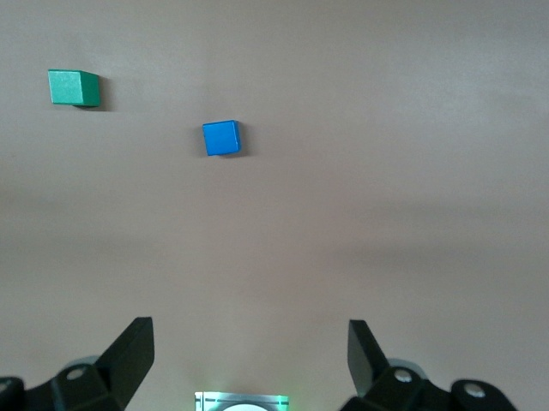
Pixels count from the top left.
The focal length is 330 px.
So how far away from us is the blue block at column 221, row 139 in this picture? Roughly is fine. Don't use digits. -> twenty inches
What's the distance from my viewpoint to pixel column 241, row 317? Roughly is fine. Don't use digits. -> twenty-five inches
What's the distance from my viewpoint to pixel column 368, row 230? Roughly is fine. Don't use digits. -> twenty-four inches
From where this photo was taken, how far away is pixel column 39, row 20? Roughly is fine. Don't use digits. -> twenty inches
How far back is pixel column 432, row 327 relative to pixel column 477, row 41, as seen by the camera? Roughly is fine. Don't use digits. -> five inches
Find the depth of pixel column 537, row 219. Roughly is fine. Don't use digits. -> twenty-three inches
